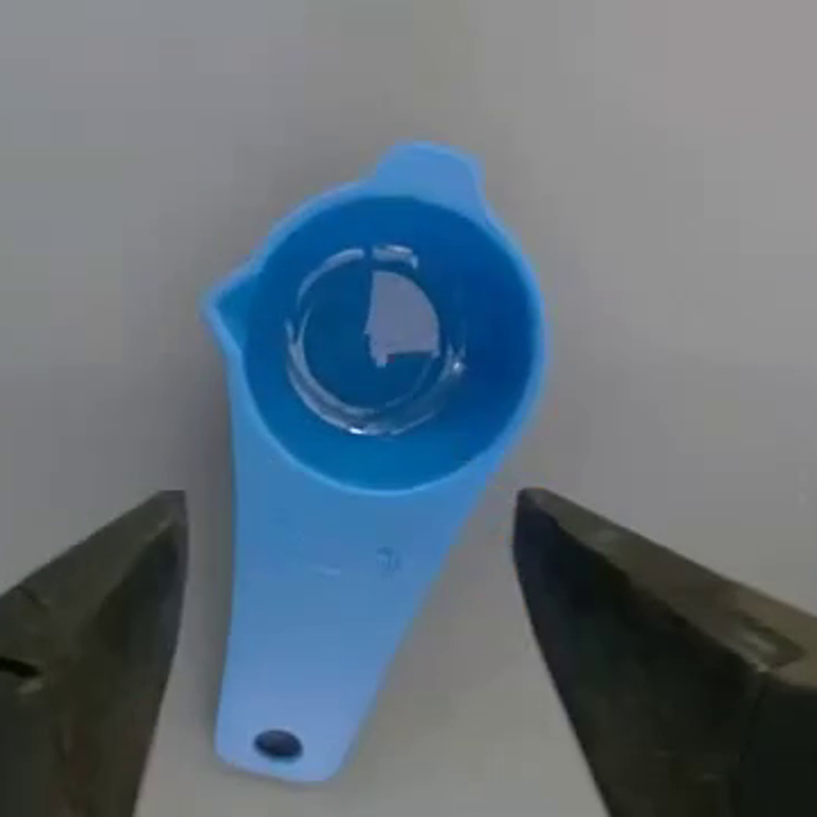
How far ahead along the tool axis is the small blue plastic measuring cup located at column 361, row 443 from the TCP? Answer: ~57 millimeters
